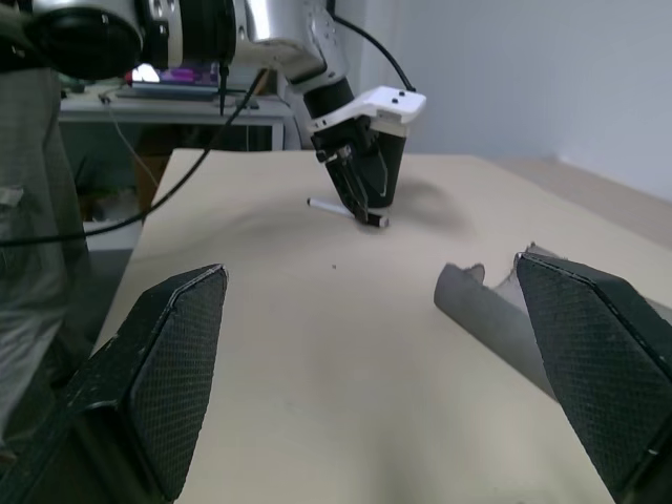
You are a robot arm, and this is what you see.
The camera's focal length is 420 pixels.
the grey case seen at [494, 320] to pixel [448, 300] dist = 0.040 m.
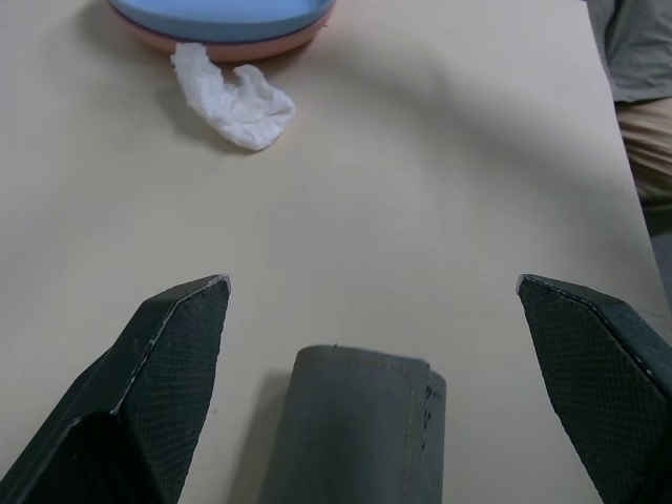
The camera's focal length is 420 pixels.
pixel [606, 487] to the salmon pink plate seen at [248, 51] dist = 0.324 m.
